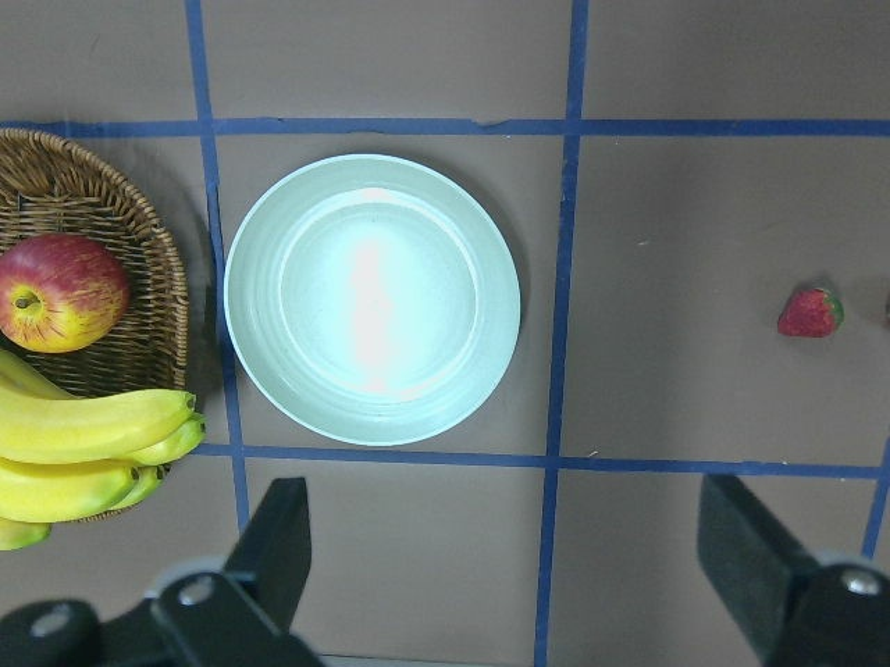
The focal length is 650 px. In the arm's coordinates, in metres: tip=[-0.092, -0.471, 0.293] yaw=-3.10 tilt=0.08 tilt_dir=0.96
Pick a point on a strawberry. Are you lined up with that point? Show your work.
Strawberry: pixel (814, 311)
Spot straight below the gripper: (504, 276)
Error right in the picture: about 0.196 m
Error up in the picture: about -0.024 m
Picture right, in the arm's axes = (cos(yaw), sin(yaw)) = (cos(-3.10), sin(-3.10)) = (-0.999, -0.042)
Picture up, in the arm's axes = (-sin(yaw), cos(yaw)) = (0.042, -0.999)
Move = error right * picture right + error up * picture up = 0.196 * (-0.999, -0.042) + (-0.024) * (0.042, -0.999) = (-0.197, 0.016) m
New position = tip + move = (-0.092, -0.471) + (-0.197, 0.016) = (-0.289, -0.455) m
Distance to move = sqrt((-0.197)^2 + 0.016^2) = 0.198 m
Lined up (within 0.02 m)? 0.198 >= 0.02, so no
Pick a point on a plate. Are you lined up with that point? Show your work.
Plate: pixel (371, 285)
Spot straight below the gripper: (504, 276)
Error right in the picture: about -0.090 m
Error up in the picture: about -0.008 m
Picture right, in the arm's axes = (cos(yaw), sin(yaw)) = (cos(-3.10), sin(-3.10)) = (-0.999, -0.042)
Picture up, in the arm's axes = (-sin(yaw), cos(yaw)) = (0.042, -0.999)
Move = error right * picture right + error up * picture up = -0.090 * (-0.999, -0.042) + (-0.008) * (0.042, -0.999) = (0.090, 0.012) m
New position = tip + move = (-0.092, -0.471) + (0.090, 0.012) = (-0.002, -0.459) m
Distance to move = sqrt(0.090^2 + 0.012^2) = 0.091 m
Lined up (within 0.02 m)? 0.091 >= 0.02, so no
